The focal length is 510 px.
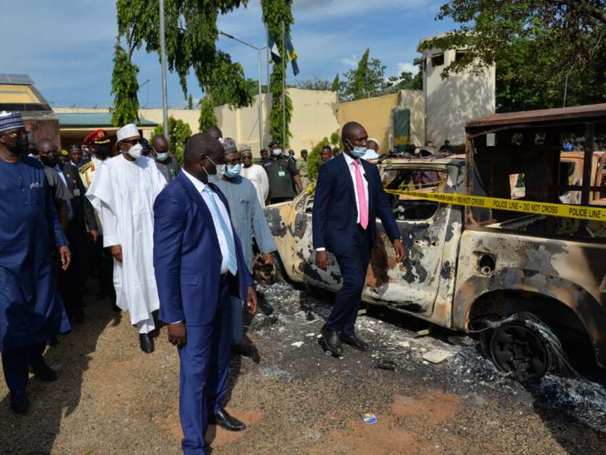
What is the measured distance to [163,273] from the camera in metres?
2.59

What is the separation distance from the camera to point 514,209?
378cm

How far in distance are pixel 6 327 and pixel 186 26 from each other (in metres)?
18.2

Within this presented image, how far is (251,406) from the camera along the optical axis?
3531 millimetres

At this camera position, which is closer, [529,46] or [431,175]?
[431,175]

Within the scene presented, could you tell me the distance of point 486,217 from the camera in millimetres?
4042

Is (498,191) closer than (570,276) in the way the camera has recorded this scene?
No

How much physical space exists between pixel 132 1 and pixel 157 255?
1754cm

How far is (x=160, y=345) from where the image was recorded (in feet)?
15.4

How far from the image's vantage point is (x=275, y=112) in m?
25.6

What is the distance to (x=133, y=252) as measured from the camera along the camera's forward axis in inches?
179

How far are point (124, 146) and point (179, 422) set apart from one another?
2488mm

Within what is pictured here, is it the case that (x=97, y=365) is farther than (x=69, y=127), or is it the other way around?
(x=69, y=127)

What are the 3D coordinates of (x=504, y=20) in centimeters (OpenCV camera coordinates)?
(437, -449, 1107)

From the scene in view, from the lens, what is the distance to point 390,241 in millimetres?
4431

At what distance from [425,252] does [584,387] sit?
1469 millimetres

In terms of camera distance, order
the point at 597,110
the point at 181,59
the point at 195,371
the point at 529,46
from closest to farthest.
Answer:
the point at 195,371, the point at 597,110, the point at 529,46, the point at 181,59

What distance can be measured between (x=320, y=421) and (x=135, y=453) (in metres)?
1.16

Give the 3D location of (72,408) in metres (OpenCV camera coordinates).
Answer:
(-1.65, 1.30, 3.59)

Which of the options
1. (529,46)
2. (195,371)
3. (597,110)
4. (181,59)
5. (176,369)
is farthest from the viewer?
(181,59)

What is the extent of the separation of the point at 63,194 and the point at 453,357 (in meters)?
3.61

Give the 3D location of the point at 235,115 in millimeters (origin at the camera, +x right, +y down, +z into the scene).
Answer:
(-4471, -7395, 33335)

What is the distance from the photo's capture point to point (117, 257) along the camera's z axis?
4.49m
